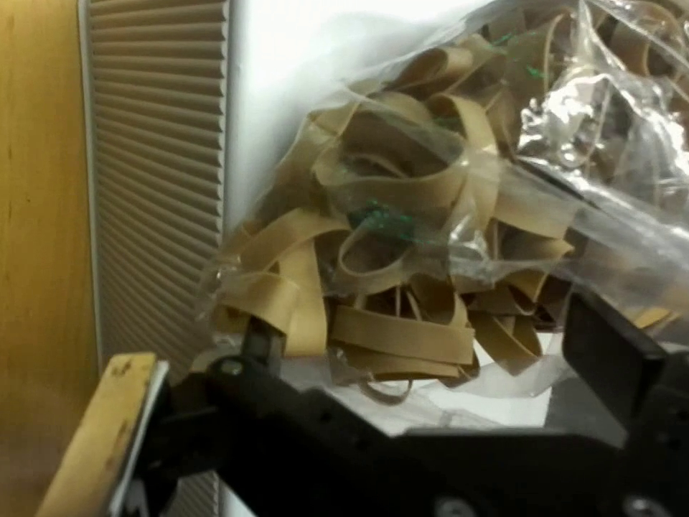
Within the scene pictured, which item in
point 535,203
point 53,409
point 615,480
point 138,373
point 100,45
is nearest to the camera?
point 615,480

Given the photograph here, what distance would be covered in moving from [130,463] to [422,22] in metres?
0.198

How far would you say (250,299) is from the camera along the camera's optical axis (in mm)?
143

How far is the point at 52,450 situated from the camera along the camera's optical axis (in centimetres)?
32.9

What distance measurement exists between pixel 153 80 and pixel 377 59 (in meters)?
0.095

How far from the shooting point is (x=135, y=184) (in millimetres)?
253

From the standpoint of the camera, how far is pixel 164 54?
0.693ft

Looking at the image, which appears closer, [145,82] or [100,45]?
[145,82]

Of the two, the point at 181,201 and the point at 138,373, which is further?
the point at 181,201

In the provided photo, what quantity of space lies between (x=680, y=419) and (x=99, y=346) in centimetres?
31.9

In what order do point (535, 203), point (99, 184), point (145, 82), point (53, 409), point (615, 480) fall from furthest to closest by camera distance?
point (53, 409) > point (99, 184) > point (145, 82) > point (535, 203) > point (615, 480)

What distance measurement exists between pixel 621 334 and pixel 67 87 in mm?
289

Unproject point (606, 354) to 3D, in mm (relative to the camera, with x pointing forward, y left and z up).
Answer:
(136, -67, -24)

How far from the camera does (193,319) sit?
222 millimetres

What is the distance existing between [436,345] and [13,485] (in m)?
0.304

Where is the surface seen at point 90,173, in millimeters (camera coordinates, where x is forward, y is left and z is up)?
(298, 146, 49)

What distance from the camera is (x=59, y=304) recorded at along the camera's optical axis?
310 mm

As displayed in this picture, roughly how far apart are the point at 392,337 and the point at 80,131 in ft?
0.769

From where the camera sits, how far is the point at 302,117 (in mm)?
191

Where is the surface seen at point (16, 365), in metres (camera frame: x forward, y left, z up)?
(0.303, 0.191, -0.062)

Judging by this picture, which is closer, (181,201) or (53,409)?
(181,201)

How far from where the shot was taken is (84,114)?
0.291 meters

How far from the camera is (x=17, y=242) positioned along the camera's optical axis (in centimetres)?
28.7
